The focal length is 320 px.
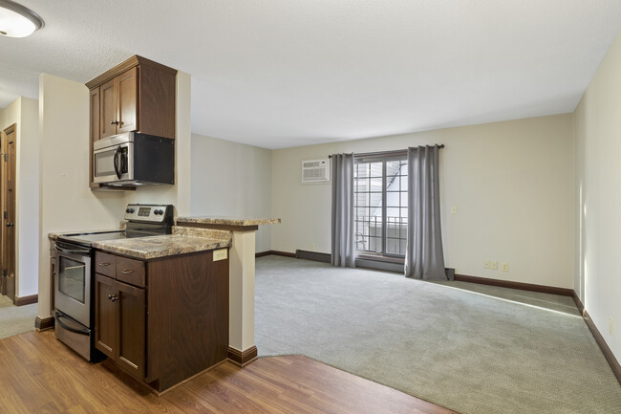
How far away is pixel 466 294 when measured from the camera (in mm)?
4207

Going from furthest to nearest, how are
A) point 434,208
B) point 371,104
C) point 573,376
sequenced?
point 434,208 → point 371,104 → point 573,376

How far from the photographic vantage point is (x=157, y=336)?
194 cm

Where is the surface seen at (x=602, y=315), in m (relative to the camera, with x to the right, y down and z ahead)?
(2.39, 0.89, 2.62)

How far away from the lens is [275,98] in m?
3.65

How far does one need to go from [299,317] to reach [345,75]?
243 centimetres

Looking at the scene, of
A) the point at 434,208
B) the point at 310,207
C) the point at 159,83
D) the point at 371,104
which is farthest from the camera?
the point at 310,207

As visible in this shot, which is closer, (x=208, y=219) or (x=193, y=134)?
(x=208, y=219)

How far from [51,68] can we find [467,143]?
16.5ft

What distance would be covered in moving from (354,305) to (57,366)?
107 inches

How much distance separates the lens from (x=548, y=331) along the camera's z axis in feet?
9.86

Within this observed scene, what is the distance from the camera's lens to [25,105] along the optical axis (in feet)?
11.6

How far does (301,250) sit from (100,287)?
4603 mm

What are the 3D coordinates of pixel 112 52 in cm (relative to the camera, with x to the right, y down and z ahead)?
(-155, -121, 251)

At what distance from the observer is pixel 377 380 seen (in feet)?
7.13

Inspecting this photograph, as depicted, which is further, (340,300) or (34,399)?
(340,300)

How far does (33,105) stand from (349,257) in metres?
4.90

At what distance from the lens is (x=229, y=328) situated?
94.6 inches

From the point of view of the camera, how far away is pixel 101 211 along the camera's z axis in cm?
330

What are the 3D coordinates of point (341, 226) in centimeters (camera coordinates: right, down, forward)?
(57, 35, 593)

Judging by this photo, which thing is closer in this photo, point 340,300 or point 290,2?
point 290,2

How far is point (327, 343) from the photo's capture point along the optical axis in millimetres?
2725

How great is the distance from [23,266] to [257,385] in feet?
10.6
